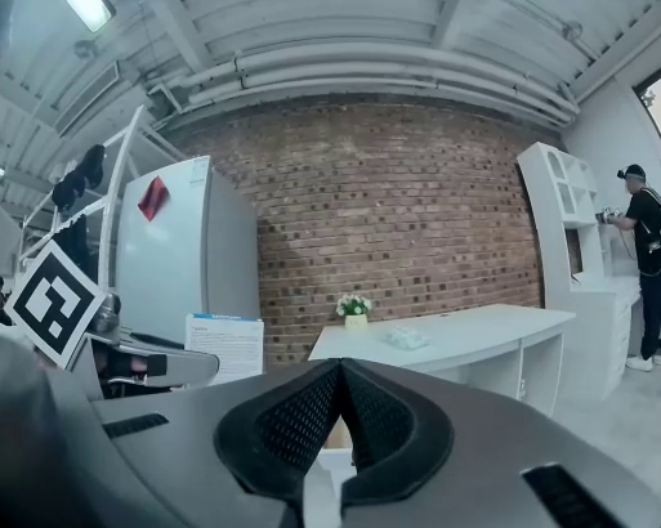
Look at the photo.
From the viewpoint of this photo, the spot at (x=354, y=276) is 115.5 cm away.
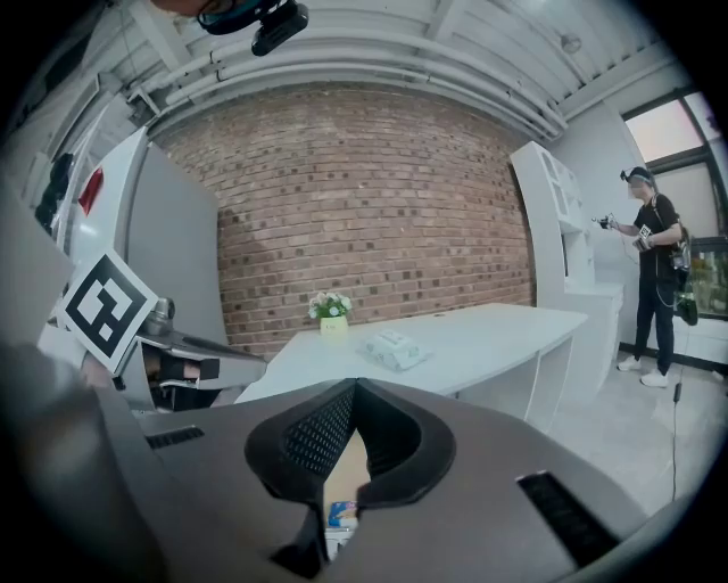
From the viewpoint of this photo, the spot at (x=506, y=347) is 37.6 cm away.
